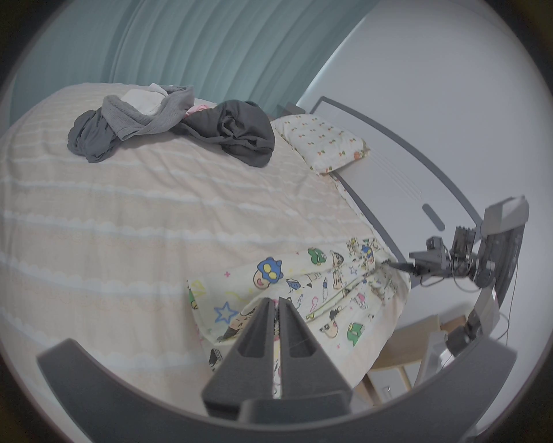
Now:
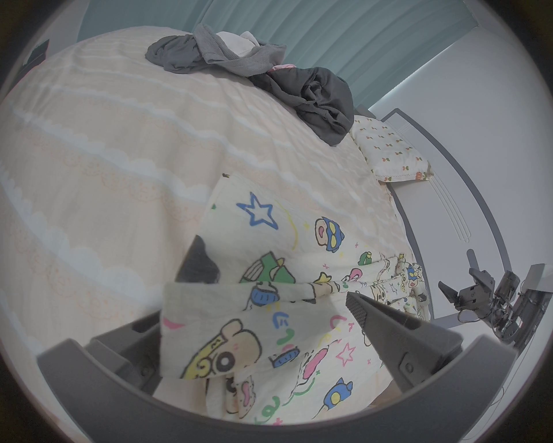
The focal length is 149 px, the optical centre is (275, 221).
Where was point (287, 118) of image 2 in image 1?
[212, 162]
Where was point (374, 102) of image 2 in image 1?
[301, 95]
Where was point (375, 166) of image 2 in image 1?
[313, 162]
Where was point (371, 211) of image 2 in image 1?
[312, 216]
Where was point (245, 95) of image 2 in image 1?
[166, 158]
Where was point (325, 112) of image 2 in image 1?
[245, 142]
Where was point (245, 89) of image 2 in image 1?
[165, 148]
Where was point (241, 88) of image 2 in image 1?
[161, 150]
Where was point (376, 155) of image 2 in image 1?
[311, 151]
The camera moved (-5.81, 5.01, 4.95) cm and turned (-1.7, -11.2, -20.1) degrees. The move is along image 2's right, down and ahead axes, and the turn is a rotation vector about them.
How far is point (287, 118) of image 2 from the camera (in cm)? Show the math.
In image 1: (212, 162)
Lens distortion: too large to triangulate
Depth by eye ~ 31.0 cm
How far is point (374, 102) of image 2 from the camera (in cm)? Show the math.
In image 1: (301, 95)
Lens distortion: too large to triangulate
Depth by eye ~ 105.5 cm
